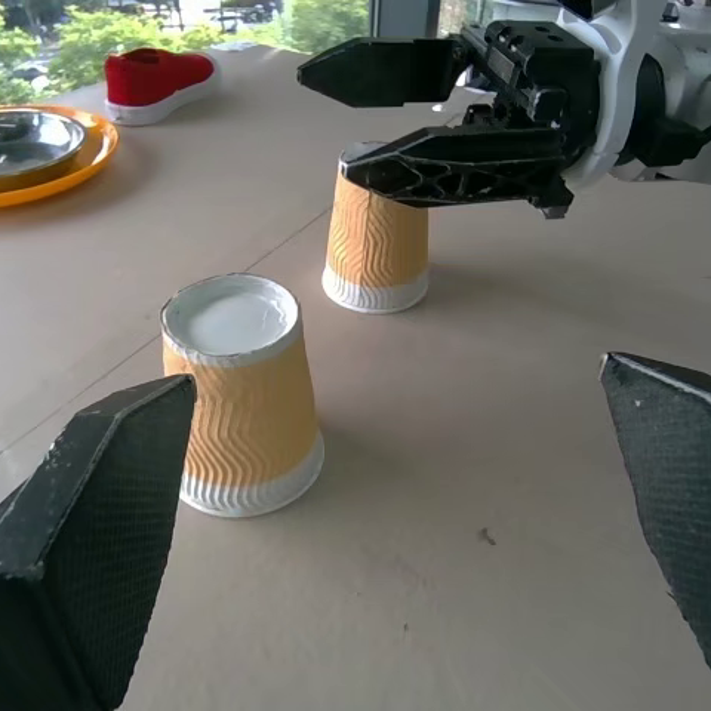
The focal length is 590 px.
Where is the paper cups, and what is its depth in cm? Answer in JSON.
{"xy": [240, 400], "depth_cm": 22.2}
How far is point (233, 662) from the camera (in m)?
0.20
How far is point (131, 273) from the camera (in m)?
0.39
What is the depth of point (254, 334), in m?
0.22
